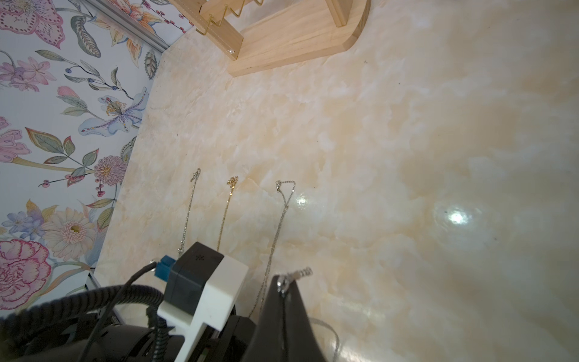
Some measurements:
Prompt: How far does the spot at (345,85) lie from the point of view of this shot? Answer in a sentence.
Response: From the lens, the spot at (345,85) is about 22.8 centimeters away.

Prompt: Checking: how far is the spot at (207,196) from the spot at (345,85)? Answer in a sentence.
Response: The distance from the spot at (207,196) to the spot at (345,85) is 26.0 centimeters.

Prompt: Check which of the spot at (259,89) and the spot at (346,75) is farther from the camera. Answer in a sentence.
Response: Looking at the spot at (259,89) and the spot at (346,75), the one further back is the spot at (259,89).

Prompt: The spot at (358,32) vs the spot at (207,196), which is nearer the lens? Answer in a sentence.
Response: Between the spot at (358,32) and the spot at (207,196), the one closer to the camera is the spot at (358,32).

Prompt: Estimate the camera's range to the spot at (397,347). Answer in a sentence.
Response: The spot at (397,347) lies at roughly 14.7 centimeters from the camera.

